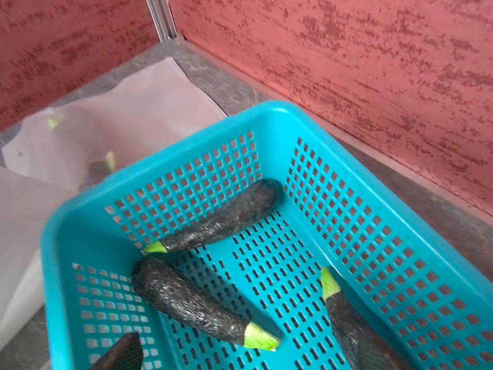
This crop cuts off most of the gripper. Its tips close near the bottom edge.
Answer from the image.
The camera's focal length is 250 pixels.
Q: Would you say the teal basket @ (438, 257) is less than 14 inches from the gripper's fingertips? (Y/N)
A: Y
